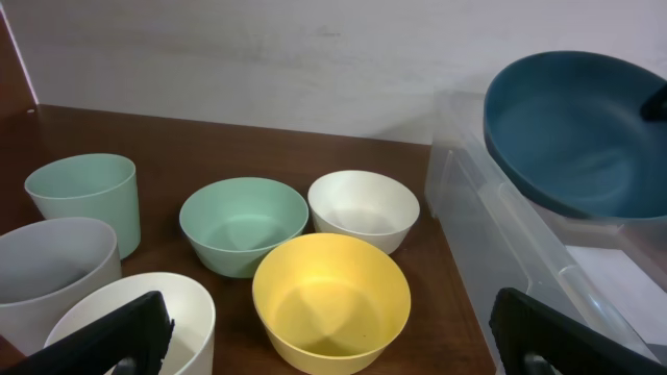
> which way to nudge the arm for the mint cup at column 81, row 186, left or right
left
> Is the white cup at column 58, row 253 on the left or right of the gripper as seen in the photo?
left
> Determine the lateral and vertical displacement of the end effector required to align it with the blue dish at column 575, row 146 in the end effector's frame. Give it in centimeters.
right by 24.9 cm; down by 4.1 cm
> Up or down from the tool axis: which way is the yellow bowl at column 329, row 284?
down
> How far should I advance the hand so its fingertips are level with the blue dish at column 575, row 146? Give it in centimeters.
26.0 cm
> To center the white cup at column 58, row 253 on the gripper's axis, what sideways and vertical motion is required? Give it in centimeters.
left by 19.6 cm; down by 7.5 cm
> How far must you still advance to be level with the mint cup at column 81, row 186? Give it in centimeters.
20.9 cm
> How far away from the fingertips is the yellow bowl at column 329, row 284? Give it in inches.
8.6 in
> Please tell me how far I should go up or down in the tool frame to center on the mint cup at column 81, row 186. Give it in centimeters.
down by 6.4 cm
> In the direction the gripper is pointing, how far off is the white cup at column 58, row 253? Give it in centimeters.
12.2 cm
